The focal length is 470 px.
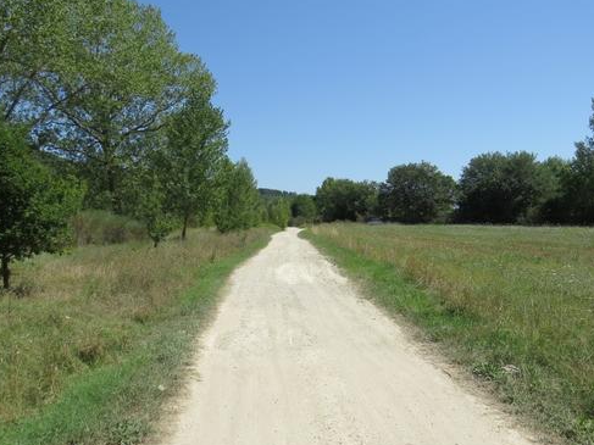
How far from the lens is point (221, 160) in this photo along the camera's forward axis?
1118 inches

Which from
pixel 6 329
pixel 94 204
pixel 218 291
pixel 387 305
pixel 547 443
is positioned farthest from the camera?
pixel 94 204

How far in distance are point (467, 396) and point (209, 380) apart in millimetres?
3324

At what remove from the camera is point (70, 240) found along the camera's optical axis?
37.9ft

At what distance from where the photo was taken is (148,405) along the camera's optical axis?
5.32 metres

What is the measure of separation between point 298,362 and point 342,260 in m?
16.0

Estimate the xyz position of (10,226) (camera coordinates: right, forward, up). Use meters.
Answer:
(-6.48, 10.43, -0.08)

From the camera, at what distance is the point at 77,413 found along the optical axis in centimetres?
498

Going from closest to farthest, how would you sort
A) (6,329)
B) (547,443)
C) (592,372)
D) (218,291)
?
(547,443) → (592,372) → (6,329) → (218,291)

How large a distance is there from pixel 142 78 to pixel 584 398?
27.0 metres

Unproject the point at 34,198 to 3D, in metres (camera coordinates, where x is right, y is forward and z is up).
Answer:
(-6.00, 10.60, 0.56)

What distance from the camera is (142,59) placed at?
92.1 ft

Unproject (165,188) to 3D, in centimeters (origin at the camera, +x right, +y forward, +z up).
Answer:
(-762, 2702, 196)

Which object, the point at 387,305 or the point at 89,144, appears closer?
the point at 387,305

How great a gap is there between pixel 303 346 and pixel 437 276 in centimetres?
624

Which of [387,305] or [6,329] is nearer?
[6,329]

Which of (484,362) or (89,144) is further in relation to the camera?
(89,144)

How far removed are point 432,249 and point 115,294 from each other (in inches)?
792

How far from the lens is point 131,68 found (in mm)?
27296

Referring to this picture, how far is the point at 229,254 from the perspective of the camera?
86.4 feet

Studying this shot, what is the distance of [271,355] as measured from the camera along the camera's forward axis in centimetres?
767

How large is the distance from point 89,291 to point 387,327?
23.1ft

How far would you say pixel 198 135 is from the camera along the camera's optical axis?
26493mm
